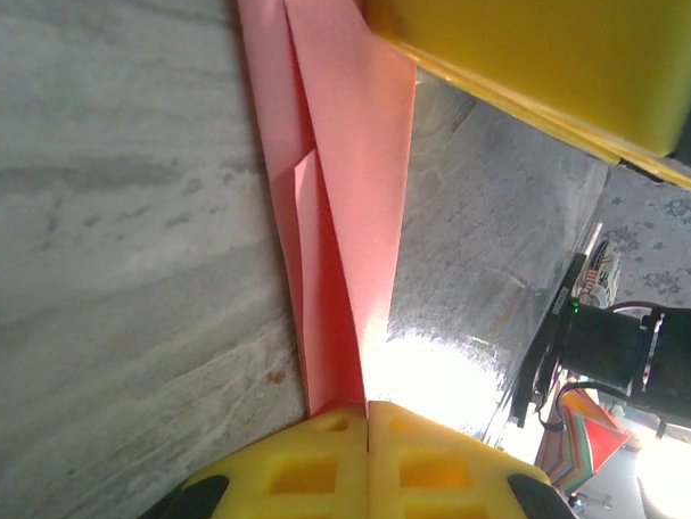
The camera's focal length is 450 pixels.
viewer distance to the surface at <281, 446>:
0.07m.
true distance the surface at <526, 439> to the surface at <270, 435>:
0.44m.
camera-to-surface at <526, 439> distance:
0.44m.
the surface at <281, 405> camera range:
0.08m.
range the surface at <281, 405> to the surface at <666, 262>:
0.69m.
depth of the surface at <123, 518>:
0.06m.
